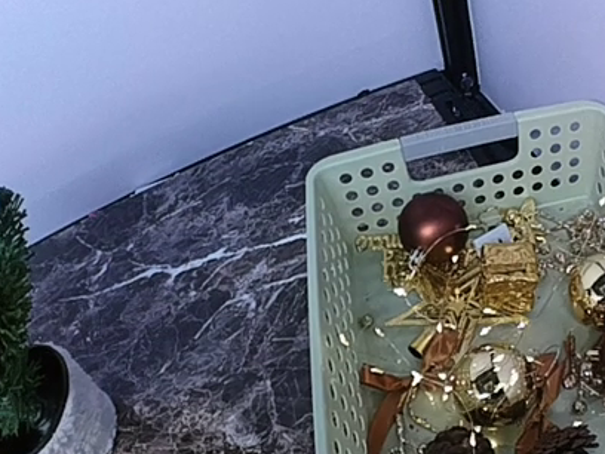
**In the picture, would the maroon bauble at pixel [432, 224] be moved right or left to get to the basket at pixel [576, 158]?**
right

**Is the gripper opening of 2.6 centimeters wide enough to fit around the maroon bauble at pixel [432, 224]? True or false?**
false

